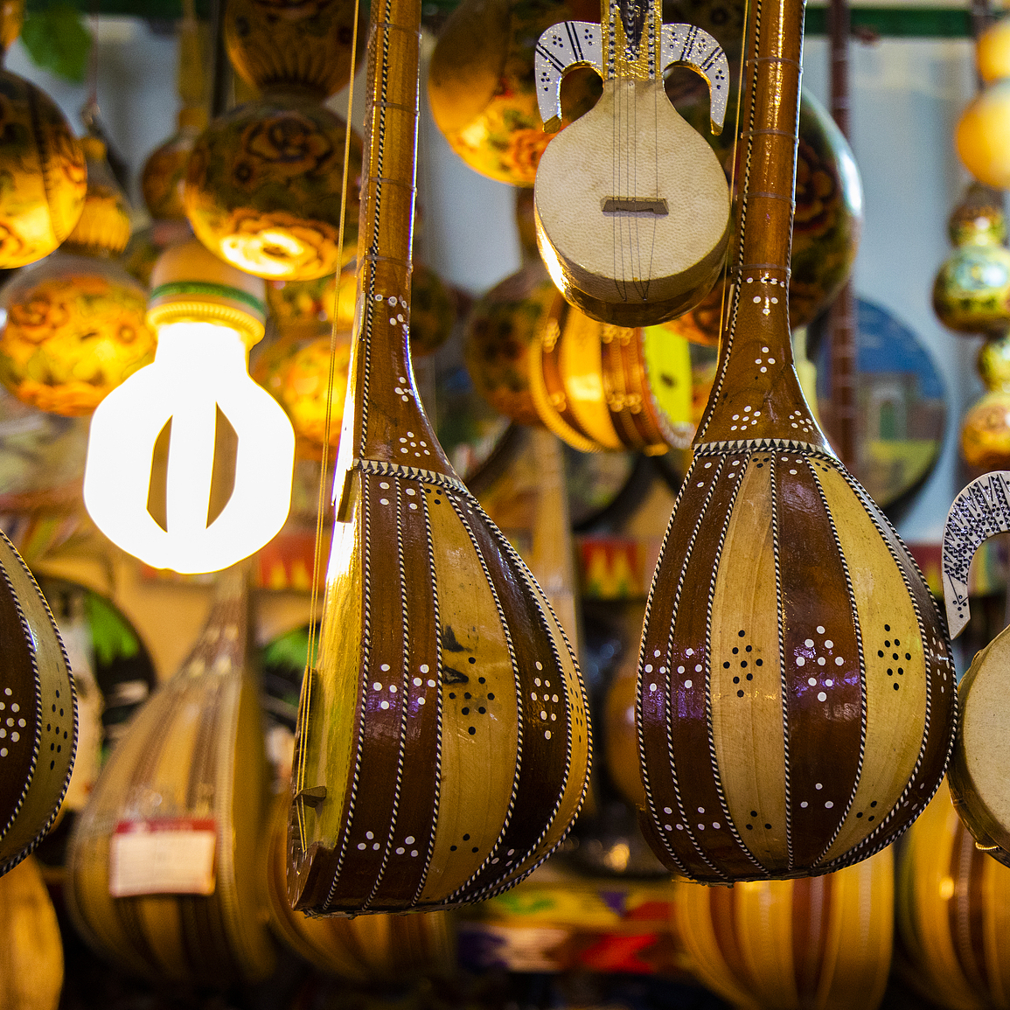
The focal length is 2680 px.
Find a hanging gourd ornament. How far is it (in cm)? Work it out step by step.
Location: (74, 310)
Opposite edges: (46, 407), (103, 145)
Size in the image = sqrt((103 - 46)^2 + (407 - 145)^2) = 268 px
Actual size: about 17.1 cm
Distance from the camera = focal length * actual size / size in the image = 2680 * 17.1 / 268 = 171.0 cm
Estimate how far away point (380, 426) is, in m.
1.303
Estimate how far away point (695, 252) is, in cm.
127.8
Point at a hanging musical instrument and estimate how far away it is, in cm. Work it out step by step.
Location: (185, 820)
Opposite edges: (157, 978), (233, 566)
Size in the image = sqrt((233 - 157)^2 + (978 - 566)^2) = 419 px
Actual size: about 30.6 cm
Distance from the camera = focal length * actual size / size in the image = 2680 * 30.6 / 419 = 195.7 cm
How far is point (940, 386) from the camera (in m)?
2.313
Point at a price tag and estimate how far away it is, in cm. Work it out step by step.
Location: (163, 856)
Opposite edges: (107, 865), (216, 849)
Size in the image = sqrt((216 - 107)^2 + (865 - 849)^2) = 110 px
Actual size: about 8.0 cm
Distance from the camera = focal length * actual size / size in the image = 2680 * 8.0 / 110 = 194.9 cm
